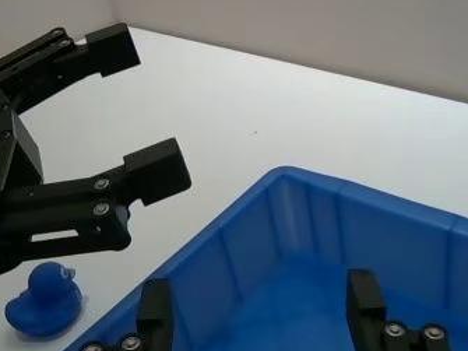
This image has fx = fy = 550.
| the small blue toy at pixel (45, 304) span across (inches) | 2.1 |
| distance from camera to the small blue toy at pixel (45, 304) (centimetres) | 37.8 |
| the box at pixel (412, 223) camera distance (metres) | 0.318 |
